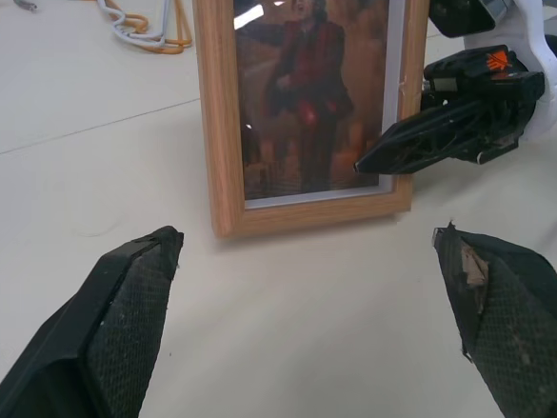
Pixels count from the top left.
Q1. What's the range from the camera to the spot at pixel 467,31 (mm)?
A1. The depth is 208 mm.

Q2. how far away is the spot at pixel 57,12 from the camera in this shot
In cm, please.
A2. That's 38.8 cm.

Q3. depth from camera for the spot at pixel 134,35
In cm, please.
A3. About 36.3 cm.

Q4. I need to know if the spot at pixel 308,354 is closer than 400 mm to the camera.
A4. yes

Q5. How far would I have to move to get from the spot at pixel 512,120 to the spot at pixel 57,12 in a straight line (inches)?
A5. Close to 17.2 in.

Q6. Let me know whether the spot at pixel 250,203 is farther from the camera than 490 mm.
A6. no

